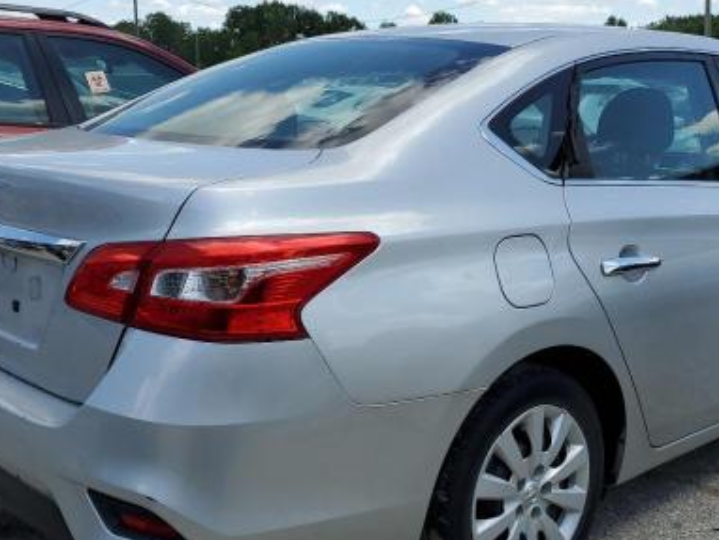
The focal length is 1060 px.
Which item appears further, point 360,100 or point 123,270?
point 360,100

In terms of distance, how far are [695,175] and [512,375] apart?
44.6 inches

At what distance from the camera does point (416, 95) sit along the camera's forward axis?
279cm

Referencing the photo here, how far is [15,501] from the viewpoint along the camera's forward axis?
253 cm

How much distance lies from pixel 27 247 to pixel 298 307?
0.73 m

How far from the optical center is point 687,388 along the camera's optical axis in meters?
3.22

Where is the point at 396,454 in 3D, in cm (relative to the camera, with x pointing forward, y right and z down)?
(239, 8, 42)

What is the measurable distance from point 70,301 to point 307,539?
2.44 ft

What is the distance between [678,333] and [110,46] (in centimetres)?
333

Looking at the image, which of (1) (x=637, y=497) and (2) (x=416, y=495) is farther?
(1) (x=637, y=497)

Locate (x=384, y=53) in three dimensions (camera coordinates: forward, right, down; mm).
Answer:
(3198, 77, -644)

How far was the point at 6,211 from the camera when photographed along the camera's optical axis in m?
2.64

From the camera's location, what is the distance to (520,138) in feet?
9.26

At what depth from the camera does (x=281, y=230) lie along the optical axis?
2264 mm

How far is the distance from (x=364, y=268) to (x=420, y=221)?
0.70 feet

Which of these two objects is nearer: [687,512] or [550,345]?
[550,345]

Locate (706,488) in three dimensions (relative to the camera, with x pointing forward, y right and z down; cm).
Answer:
(376, 126, 79)

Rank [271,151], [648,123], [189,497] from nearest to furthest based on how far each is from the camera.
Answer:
[189,497], [271,151], [648,123]

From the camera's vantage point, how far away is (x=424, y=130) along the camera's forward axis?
2637 millimetres

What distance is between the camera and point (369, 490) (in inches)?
93.5

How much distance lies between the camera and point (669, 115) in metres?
3.35

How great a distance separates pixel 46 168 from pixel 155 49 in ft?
9.88

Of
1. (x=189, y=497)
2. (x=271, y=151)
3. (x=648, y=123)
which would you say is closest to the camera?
(x=189, y=497)
